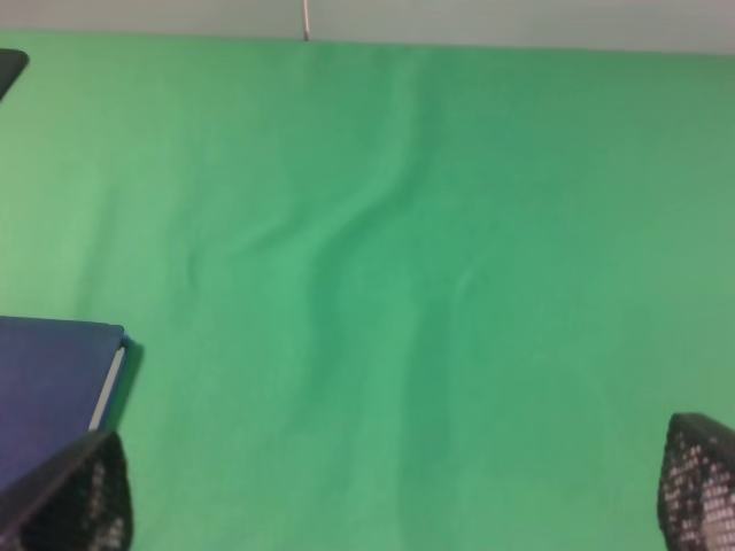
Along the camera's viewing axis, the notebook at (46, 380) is 16 in out.
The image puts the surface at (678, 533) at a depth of 5 in.
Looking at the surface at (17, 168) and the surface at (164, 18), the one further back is the surface at (164, 18).
